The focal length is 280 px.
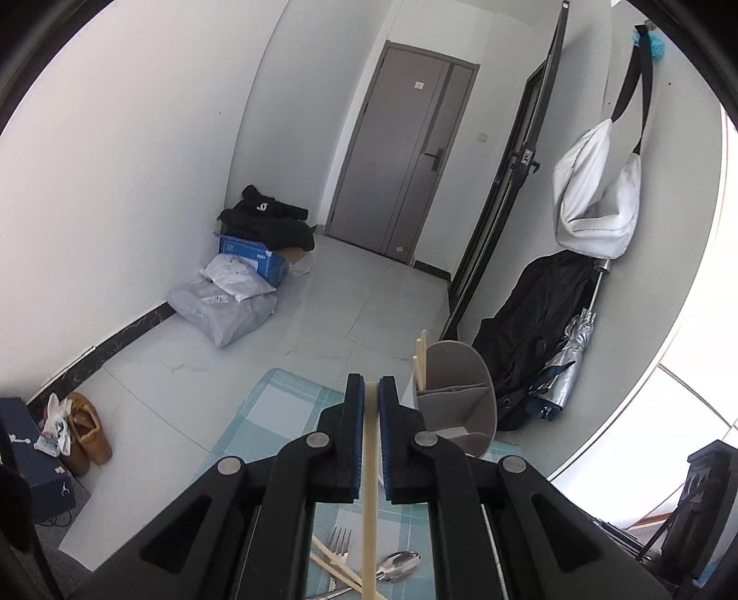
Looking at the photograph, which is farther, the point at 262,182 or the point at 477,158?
the point at 477,158

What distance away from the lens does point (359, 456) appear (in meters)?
0.074

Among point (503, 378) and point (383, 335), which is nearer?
point (503, 378)

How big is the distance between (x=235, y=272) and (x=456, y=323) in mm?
931

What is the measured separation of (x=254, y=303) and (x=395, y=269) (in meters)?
1.431

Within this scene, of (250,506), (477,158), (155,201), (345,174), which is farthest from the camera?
(345,174)

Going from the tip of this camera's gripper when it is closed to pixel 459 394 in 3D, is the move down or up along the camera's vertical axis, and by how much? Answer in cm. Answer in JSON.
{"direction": "down", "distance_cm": 4.8}

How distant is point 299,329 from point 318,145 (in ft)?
4.582

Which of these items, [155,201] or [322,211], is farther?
[322,211]

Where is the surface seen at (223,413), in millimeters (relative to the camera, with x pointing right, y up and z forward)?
(-433, -294, 737)

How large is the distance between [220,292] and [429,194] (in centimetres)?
184.3

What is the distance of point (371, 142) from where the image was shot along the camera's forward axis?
209.6 centimetres

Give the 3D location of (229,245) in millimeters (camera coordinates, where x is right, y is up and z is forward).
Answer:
(-642, 321, 1175)

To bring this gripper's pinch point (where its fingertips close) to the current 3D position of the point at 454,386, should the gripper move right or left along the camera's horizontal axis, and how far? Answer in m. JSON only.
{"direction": "right", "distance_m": 0.090}

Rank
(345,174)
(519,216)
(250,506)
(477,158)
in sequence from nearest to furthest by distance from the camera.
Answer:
(250,506), (519,216), (477,158), (345,174)

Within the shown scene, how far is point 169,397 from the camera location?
69.6cm

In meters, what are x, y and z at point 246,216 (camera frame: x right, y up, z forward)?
(-0.516, 0.422, 1.084)

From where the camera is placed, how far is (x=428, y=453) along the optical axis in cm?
7.1

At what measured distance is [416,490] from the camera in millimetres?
65

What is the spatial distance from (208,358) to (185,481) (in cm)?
47.4

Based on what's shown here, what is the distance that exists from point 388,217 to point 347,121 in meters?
0.941

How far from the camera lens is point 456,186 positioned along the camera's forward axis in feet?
6.893

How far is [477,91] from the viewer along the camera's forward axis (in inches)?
65.65

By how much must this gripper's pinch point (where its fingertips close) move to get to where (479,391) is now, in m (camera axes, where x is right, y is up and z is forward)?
(0.123, -0.049, 0.159)

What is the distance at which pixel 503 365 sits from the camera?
0.509 metres

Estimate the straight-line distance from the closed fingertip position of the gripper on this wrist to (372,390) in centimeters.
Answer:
1.6

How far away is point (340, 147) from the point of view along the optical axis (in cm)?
211.7
